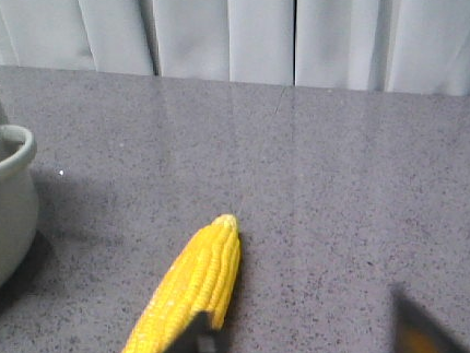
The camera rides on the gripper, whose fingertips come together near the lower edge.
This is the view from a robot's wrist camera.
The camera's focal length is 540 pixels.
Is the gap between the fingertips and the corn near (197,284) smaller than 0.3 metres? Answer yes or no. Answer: yes
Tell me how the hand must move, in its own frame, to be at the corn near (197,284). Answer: left by 0.069 metres; down by 0.108 metres; forward by 0.216 metres
